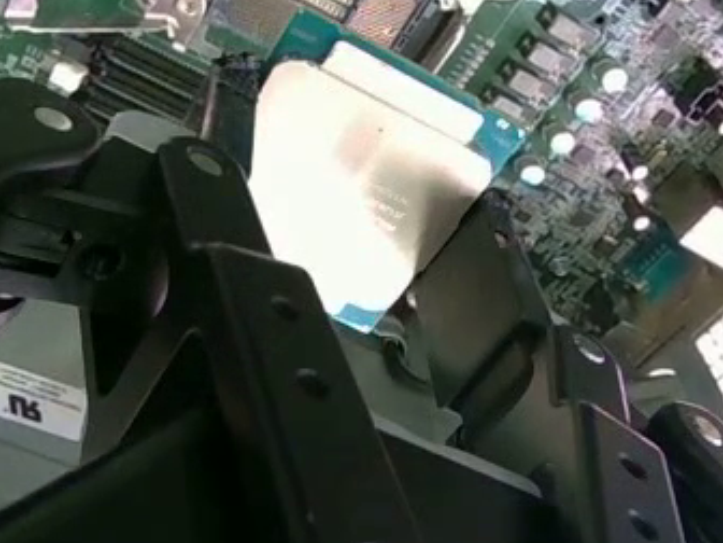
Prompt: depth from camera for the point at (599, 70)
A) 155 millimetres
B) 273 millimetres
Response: B) 273 millimetres

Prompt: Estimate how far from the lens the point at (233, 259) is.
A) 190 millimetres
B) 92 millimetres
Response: B) 92 millimetres

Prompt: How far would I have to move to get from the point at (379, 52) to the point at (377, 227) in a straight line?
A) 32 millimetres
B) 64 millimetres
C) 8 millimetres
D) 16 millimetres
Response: A) 32 millimetres

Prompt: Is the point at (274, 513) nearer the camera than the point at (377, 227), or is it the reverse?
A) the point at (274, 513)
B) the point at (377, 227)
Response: A) the point at (274, 513)

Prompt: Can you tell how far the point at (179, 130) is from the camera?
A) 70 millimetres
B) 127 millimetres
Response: B) 127 millimetres

